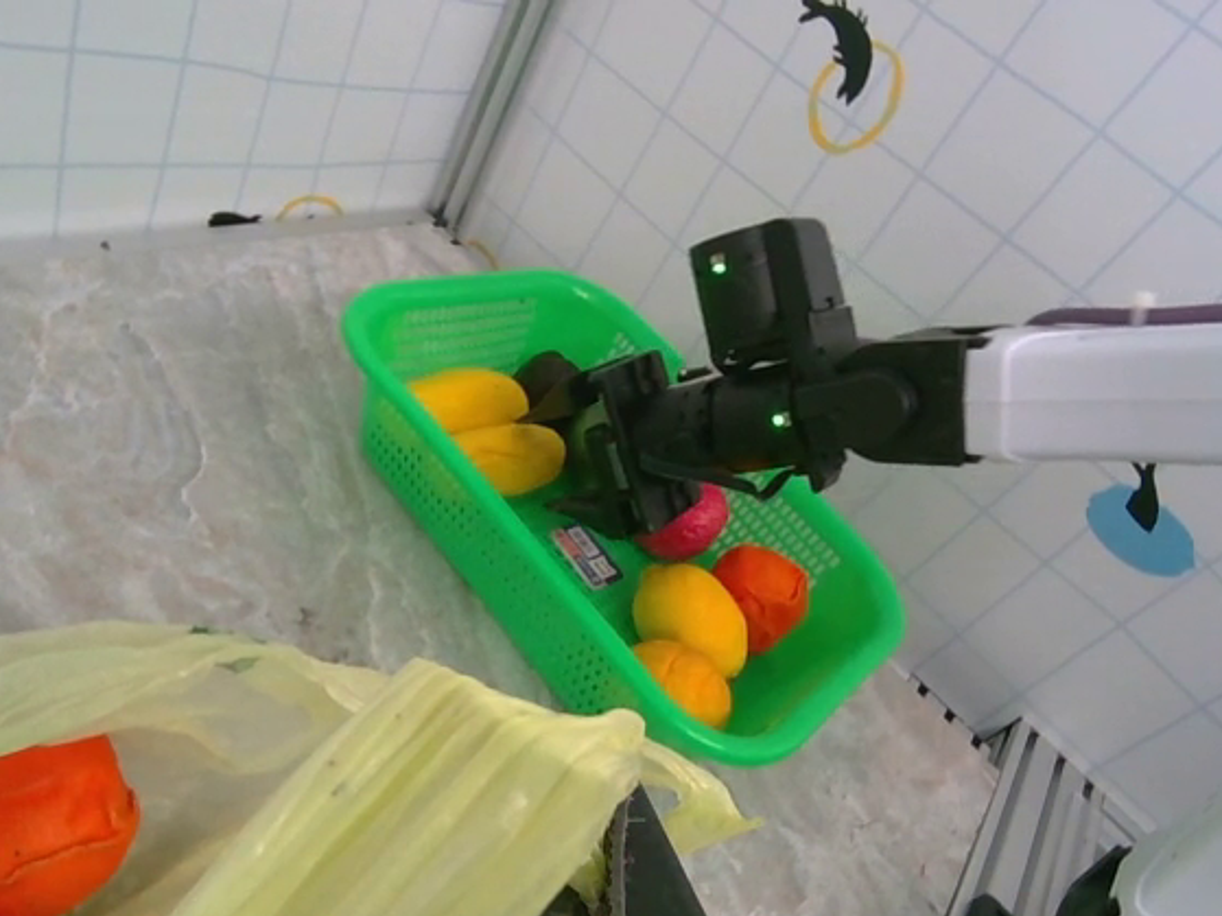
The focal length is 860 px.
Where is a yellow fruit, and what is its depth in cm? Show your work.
Position in the image: (685, 606)
Endpoints: (639, 588), (746, 637)
Apparent span = √((746 - 639)² + (637 - 588)²) = 118 px
True span ≈ 7.5 cm
Distance = focal length × true span / apparent span = 860 × 7.5 / 118 = 54.7 cm
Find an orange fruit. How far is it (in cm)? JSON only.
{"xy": [16, 836], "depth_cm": 29.0}
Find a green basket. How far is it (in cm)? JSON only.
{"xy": [409, 329], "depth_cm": 57.0}
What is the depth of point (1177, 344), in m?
0.32
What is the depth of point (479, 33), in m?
0.76
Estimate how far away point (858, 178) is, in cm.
66.9
